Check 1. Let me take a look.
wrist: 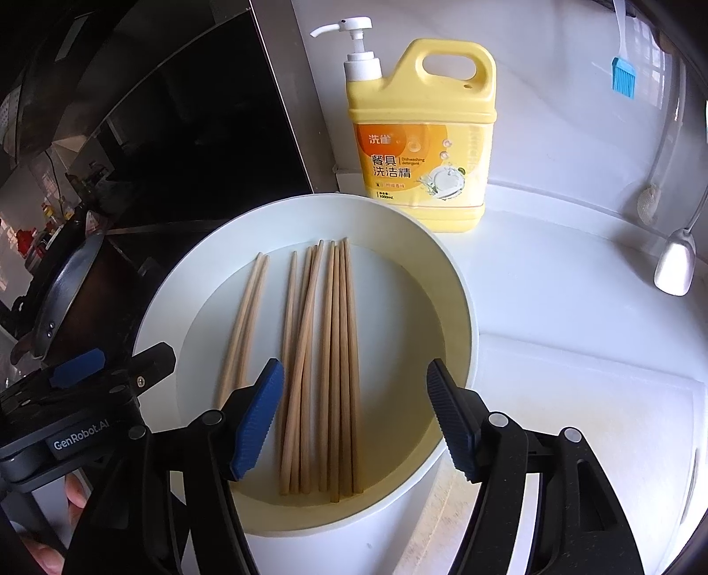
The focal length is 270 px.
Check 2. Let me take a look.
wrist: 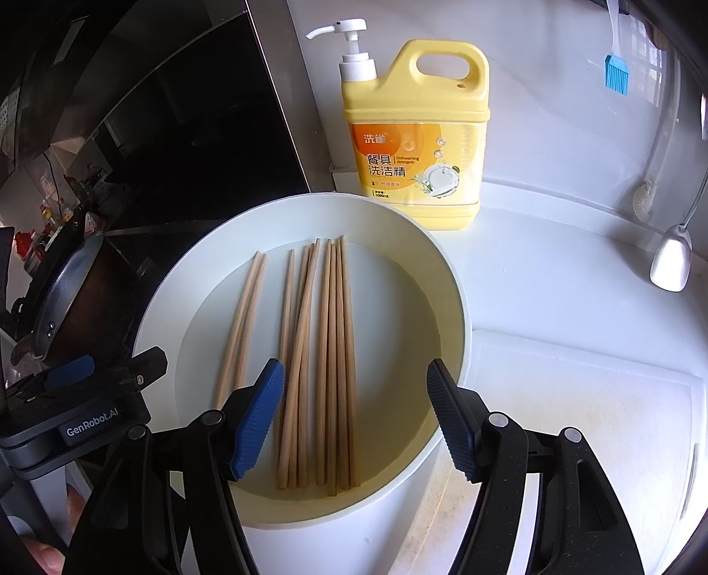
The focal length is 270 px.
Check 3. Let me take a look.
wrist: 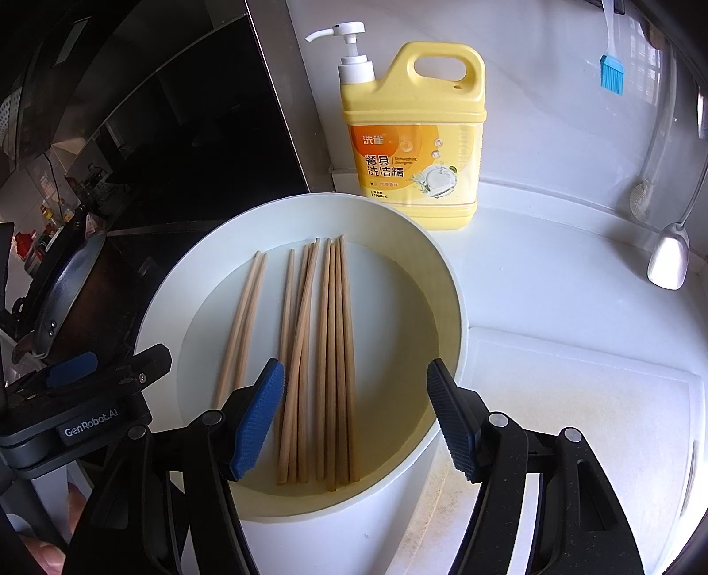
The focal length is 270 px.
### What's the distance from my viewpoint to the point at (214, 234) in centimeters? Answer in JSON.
{"answer_cm": 26}

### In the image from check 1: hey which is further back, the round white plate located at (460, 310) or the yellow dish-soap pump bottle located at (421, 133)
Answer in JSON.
{"answer": "yellow dish-soap pump bottle"}

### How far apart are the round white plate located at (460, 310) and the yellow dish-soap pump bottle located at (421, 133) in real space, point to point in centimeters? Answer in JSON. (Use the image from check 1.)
{"answer_cm": 16}

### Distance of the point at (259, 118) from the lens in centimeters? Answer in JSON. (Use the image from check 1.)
{"answer_cm": 23}

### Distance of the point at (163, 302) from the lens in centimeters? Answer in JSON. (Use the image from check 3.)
{"answer_cm": 23}

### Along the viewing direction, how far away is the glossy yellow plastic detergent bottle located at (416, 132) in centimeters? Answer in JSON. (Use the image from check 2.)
{"answer_cm": 21}

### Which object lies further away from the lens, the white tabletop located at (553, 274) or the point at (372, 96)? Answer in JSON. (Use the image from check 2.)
{"answer": "white tabletop located at (553, 274)"}

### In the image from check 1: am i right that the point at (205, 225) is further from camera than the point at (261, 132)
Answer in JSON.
{"answer": true}

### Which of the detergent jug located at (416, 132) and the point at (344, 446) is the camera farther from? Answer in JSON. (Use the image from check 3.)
{"answer": "detergent jug located at (416, 132)"}

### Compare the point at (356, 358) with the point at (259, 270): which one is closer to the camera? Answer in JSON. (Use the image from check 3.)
{"answer": "point at (356, 358)"}

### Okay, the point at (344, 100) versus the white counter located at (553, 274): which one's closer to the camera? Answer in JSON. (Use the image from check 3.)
{"answer": "point at (344, 100)"}

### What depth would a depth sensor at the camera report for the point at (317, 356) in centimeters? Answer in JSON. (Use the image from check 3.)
{"answer_cm": 22}

